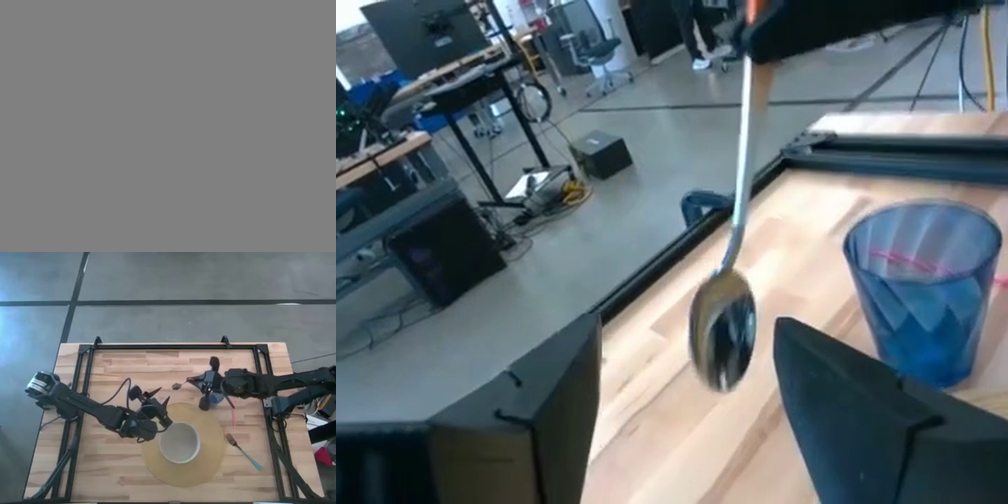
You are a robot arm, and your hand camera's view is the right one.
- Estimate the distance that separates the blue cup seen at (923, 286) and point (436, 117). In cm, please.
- ~379 cm
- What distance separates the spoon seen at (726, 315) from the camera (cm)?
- ~16 cm
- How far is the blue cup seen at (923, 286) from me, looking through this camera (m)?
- ~0.28 m
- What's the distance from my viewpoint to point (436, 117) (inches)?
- ~132 in
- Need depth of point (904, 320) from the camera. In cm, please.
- ~30 cm
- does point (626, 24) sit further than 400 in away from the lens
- no
